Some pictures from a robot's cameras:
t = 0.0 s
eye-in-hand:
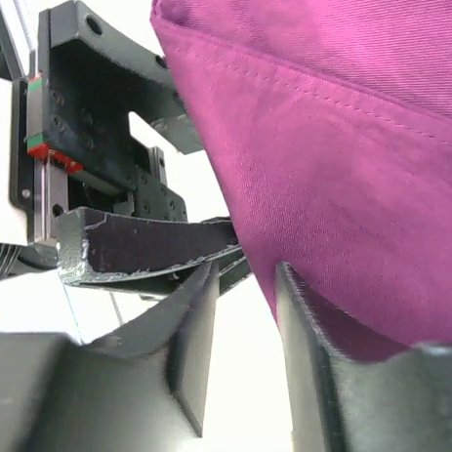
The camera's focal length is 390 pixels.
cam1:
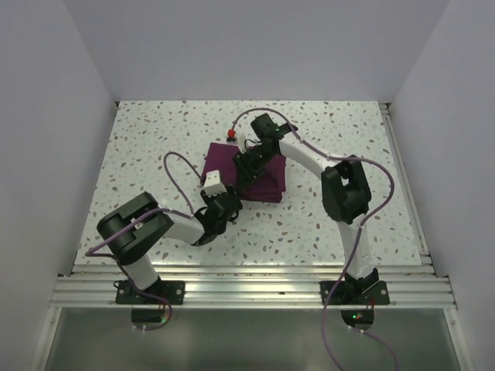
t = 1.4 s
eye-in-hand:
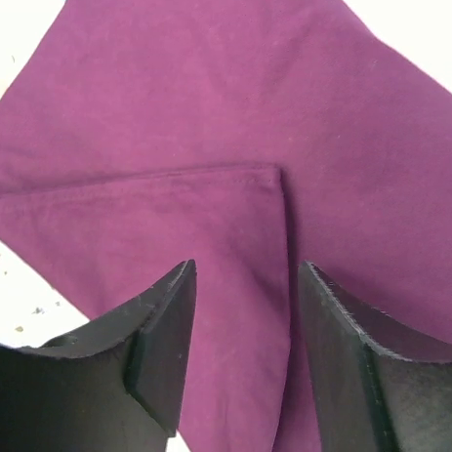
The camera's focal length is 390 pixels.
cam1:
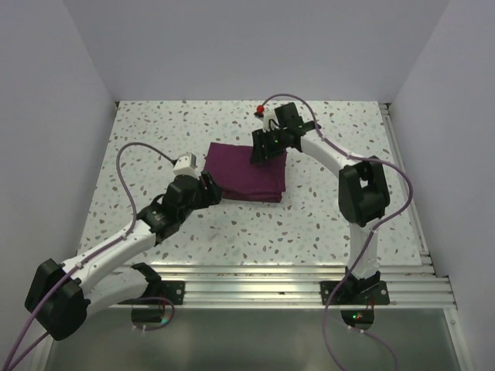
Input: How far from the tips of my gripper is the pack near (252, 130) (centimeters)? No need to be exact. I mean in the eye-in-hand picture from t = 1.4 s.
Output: 6
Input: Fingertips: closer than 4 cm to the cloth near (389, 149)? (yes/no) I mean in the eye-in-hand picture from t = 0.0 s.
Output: no
